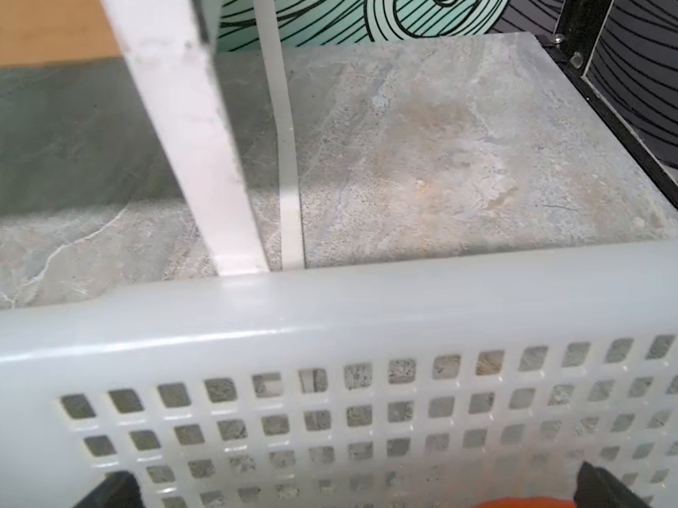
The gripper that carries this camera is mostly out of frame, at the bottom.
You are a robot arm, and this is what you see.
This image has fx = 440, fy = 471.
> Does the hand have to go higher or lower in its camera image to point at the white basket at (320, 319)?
Up
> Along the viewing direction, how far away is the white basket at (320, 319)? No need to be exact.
4in
